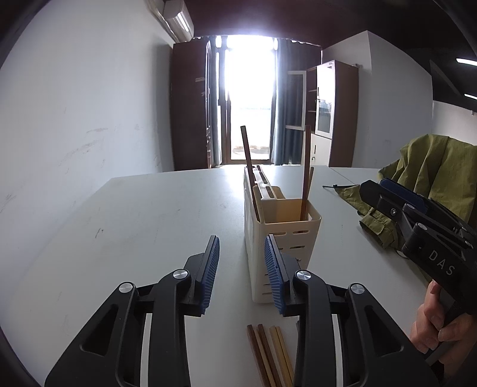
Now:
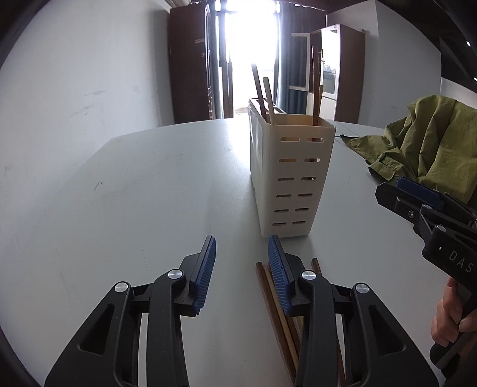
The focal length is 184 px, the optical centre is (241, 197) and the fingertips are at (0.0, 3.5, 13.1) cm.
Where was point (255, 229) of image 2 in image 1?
[247, 294]
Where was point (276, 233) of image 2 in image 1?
[266, 300]
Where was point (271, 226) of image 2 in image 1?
[261, 295]
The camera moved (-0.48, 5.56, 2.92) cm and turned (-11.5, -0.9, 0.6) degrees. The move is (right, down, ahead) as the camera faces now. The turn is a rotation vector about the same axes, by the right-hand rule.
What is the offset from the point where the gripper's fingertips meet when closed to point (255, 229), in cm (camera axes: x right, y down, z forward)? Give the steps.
Match in image 1: (247, 294)
Lens distortion: too large to triangulate
Estimated depth: about 27.4 cm
Right of the camera = (x - centre x) * depth / focal length = (255 - 241) * 27.4 / 184 = 2.1 cm
Down from the camera = (y - centre y) * depth / focal length = (229 - 197) * 27.4 / 184 = 4.8 cm
Offset = (right, down, depth) - fingertips = (2.1, 4.8, 27.4) - (0.0, 3.5, 13.1) = (2.1, 1.3, 14.3) cm
If I closed now, would that point be between the fingertips? no
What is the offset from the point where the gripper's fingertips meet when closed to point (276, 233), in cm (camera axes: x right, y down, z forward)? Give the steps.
Match in image 1: (266, 300)
Lens distortion: too large to triangulate
Estimated depth: about 24.7 cm
Right of the camera: about 4.8 cm
Down from the camera: about 5.0 cm
Offset = (right, down, depth) - fingertips = (4.8, 5.0, 24.7) - (0.0, 3.5, 13.1) = (4.8, 1.5, 11.6) cm
If I closed now, would that point be between the fingertips? no
